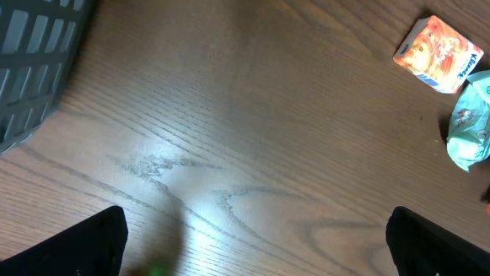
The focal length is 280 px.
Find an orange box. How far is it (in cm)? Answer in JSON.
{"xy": [438, 55], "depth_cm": 27.9}
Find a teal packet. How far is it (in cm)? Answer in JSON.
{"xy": [487, 101], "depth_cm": 30.3}
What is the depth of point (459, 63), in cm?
28.2
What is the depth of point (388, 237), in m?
0.096
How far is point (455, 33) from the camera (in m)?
0.277
